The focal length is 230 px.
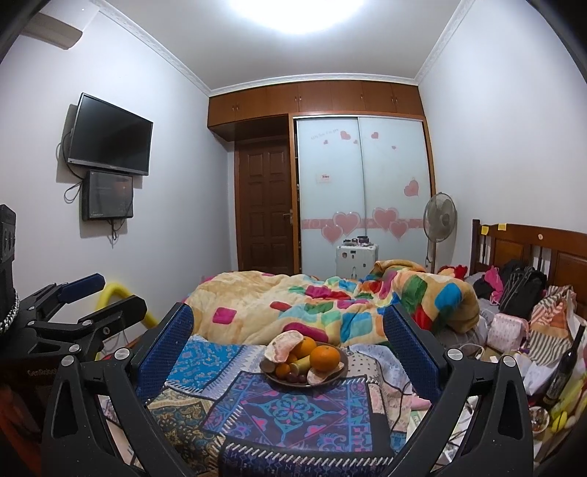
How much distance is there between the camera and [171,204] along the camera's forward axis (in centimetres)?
183.5

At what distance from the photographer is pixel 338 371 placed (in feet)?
1.348

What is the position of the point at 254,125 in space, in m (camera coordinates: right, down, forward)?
(-0.391, -1.430, 2.482)

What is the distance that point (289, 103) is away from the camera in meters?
2.191

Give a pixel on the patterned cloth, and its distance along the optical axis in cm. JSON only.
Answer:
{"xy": [294, 407], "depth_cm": 33.2}

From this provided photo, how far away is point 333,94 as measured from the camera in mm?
2094

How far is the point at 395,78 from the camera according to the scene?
189.9 centimetres

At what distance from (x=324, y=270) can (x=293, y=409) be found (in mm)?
2062

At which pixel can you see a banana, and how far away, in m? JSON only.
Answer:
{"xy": [302, 363], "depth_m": 0.432}

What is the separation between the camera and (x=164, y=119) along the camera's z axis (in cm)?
159.4

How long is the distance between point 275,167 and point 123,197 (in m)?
2.100

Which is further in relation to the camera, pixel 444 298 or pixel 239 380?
pixel 444 298

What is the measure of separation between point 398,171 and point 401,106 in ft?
2.641

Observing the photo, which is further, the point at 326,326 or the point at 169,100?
the point at 169,100

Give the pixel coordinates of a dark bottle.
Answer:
(563,367)

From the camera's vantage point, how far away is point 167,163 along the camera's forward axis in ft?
5.686

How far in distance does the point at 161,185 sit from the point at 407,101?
2.708m

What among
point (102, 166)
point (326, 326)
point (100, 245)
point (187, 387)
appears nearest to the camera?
point (187, 387)

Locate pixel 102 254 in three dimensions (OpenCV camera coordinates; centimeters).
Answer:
(-115.9, 7.2, 107.8)

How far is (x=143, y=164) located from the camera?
1.339 m
